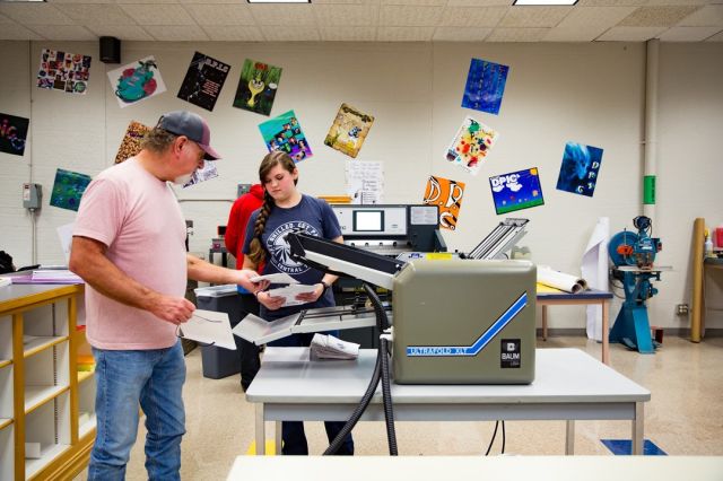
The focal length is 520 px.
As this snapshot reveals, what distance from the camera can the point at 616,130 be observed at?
16.4 feet

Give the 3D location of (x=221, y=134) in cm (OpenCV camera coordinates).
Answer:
(-132, -100, 489)

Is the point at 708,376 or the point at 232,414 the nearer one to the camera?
the point at 232,414

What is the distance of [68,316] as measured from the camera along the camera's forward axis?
7.47ft

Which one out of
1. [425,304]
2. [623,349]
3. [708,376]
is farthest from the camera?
[623,349]

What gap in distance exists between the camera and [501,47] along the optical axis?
4.91 meters

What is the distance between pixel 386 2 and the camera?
3973 millimetres

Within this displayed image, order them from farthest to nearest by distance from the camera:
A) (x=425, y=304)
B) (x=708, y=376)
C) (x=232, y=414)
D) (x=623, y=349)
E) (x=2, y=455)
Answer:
(x=623, y=349)
(x=708, y=376)
(x=232, y=414)
(x=2, y=455)
(x=425, y=304)

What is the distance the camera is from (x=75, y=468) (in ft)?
7.44

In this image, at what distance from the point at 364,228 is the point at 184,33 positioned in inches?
95.2

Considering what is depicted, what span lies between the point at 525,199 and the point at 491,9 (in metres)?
1.77

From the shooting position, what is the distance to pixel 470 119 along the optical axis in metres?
4.95

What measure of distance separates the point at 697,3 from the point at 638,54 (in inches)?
36.1

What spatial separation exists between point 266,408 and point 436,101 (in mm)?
4138

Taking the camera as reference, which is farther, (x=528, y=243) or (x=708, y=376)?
(x=528, y=243)

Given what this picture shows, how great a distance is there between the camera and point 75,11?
415 cm

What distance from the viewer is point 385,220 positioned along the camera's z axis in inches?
161

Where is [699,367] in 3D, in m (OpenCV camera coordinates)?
(2.62, 0.98, 4.00)

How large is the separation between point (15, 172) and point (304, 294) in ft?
14.2

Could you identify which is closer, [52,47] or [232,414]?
[232,414]

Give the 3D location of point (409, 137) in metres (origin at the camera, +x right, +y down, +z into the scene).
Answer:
(0.46, -0.99, 4.93)

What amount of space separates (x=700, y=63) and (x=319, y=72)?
3654 mm

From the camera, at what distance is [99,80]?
4.81m
